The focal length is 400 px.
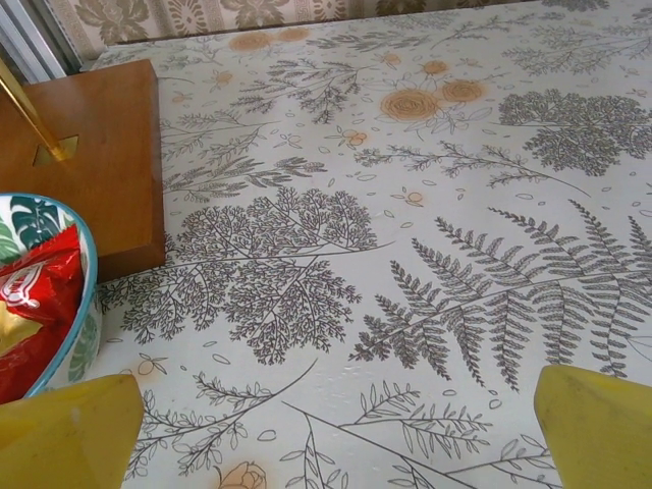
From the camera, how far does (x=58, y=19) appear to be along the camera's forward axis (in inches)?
14.94

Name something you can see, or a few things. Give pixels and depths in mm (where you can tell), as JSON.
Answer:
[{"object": "patterned bowl", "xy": [82, 306]}, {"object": "orange-brown wooden board", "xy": [92, 163], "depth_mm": 243}]

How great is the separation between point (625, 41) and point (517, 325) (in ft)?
0.938

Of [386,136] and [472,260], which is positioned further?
[386,136]

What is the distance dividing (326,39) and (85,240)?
0.295 m

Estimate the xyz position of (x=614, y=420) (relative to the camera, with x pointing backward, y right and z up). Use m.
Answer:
(-0.068, 0.050, -0.031)

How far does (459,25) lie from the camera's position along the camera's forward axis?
354mm

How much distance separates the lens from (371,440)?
14.6 cm

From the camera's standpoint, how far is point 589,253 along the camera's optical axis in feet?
0.621

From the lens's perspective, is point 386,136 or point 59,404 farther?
point 386,136

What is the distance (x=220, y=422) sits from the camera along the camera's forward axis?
6.12 inches

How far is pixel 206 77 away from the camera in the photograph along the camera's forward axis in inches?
13.16

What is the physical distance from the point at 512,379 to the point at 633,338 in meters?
0.054

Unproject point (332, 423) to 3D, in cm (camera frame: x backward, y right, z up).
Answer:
(-15.1, 0.1, -6.8)

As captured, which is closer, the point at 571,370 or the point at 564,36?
the point at 571,370

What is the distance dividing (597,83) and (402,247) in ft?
0.674

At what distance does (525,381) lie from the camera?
0.155m

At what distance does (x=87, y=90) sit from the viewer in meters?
0.303
